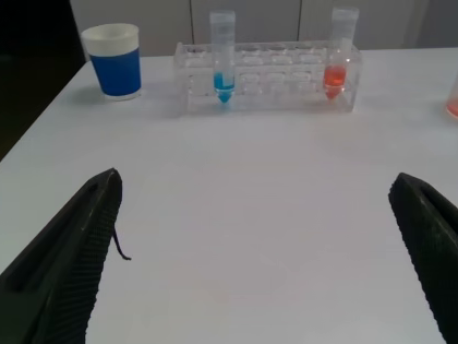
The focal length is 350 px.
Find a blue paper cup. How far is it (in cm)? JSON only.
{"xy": [111, 39], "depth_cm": 46.0}
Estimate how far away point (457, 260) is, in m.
0.08
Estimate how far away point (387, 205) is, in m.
0.33
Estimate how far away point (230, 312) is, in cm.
25.2
